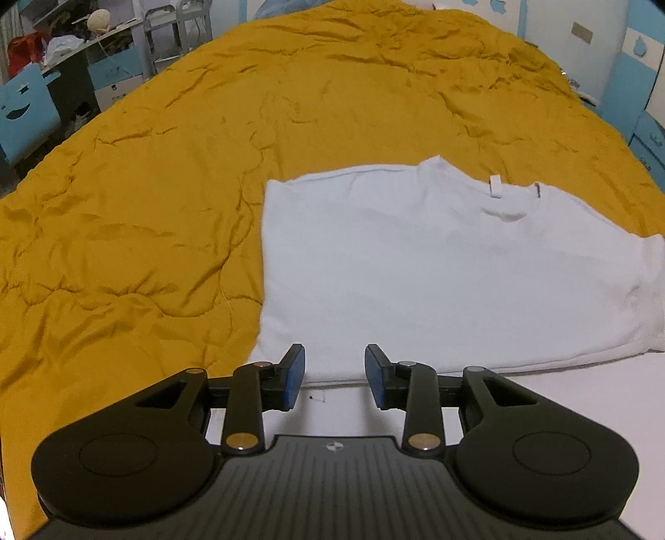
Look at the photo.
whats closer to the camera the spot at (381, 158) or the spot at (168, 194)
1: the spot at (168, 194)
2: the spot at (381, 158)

1

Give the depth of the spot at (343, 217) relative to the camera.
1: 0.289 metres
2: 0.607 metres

1

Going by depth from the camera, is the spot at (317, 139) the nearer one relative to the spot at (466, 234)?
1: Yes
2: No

2

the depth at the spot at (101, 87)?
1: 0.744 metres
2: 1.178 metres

2

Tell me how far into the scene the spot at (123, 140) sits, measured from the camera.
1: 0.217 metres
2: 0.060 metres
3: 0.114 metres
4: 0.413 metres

4

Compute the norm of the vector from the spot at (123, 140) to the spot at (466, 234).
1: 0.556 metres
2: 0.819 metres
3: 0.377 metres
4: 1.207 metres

1

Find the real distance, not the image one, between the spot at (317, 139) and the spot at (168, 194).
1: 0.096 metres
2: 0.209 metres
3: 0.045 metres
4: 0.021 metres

2

